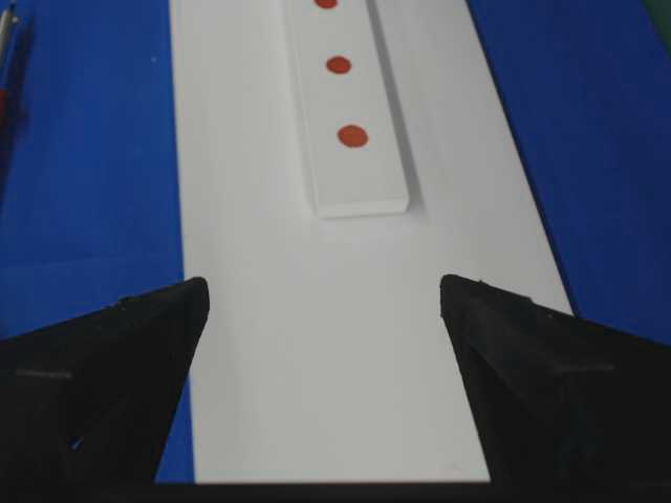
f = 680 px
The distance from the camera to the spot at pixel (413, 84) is 48 cm.
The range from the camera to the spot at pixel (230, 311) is 40 cm.
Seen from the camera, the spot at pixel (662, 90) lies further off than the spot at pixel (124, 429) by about 36 cm.
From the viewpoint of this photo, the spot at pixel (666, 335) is 39 cm away.
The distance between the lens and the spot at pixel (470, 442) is 36 cm.
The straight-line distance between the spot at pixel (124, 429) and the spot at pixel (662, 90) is 48 cm.
